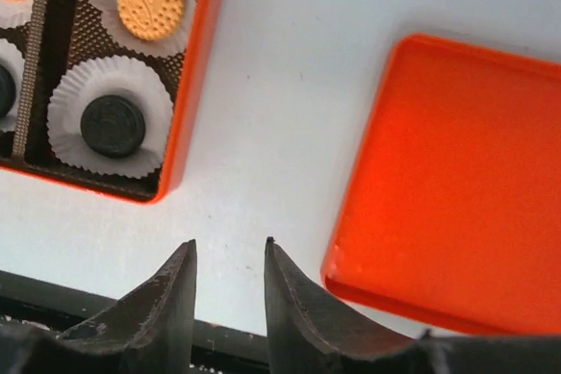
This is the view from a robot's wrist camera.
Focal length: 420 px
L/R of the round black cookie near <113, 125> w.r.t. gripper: left
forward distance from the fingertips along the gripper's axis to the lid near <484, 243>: 9.5 centimeters
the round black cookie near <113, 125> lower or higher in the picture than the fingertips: higher
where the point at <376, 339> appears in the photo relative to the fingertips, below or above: below
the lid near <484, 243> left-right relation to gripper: right
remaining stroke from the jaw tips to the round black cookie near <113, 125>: 15.5 centimeters
